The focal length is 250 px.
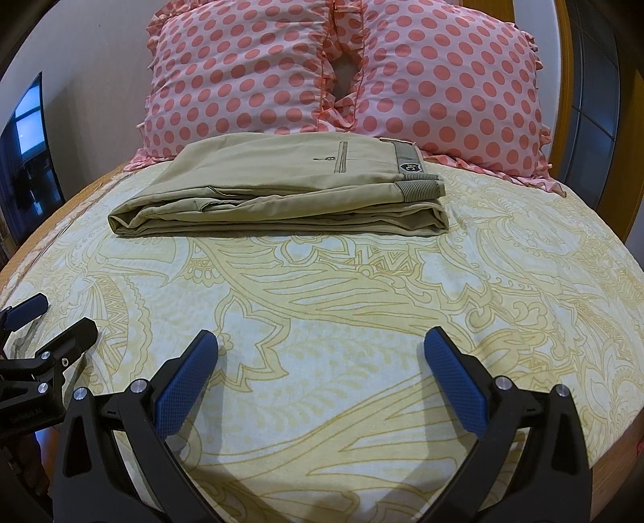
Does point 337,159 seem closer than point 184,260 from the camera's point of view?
No

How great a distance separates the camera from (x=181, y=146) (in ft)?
1.342

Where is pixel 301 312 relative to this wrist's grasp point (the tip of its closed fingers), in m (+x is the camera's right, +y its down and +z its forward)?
(-0.012, -0.010, 0.001)

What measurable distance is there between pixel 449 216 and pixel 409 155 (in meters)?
0.117

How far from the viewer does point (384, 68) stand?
12.63 inches

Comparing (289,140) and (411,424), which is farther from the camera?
(289,140)

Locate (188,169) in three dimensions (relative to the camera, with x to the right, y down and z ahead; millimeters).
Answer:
(-179, -125, 284)

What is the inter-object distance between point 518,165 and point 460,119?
143 millimetres

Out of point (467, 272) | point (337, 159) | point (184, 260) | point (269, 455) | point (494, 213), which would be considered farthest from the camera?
point (337, 159)

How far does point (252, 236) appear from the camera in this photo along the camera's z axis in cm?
18.8

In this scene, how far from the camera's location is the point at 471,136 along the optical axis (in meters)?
0.318

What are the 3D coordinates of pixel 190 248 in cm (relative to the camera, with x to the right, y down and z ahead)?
(-10.4, -1.2, 17.9)

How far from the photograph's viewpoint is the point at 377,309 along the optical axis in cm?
13.1

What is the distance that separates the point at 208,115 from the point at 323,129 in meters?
0.222

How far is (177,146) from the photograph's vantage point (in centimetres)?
40.9

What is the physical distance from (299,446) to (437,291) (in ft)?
0.371

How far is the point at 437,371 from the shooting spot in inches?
3.58

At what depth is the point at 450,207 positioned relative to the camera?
0.222m

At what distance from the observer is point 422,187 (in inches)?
6.87

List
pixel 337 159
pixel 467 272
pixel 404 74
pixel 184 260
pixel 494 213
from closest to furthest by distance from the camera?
pixel 467 272
pixel 184 260
pixel 494 213
pixel 337 159
pixel 404 74

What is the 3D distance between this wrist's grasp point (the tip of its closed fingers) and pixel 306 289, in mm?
27

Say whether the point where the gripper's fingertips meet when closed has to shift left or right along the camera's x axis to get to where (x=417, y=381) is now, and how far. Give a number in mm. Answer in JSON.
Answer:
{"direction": "right", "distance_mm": 42}

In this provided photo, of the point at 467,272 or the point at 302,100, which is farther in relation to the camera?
the point at 302,100

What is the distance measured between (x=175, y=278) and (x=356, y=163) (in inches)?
8.43

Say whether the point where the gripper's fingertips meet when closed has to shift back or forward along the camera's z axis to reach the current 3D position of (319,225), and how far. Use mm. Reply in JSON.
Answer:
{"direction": "forward", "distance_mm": 60}

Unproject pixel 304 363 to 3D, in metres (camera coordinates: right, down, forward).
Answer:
(-0.008, 0.046, 0.108)

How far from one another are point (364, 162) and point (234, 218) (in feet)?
0.524
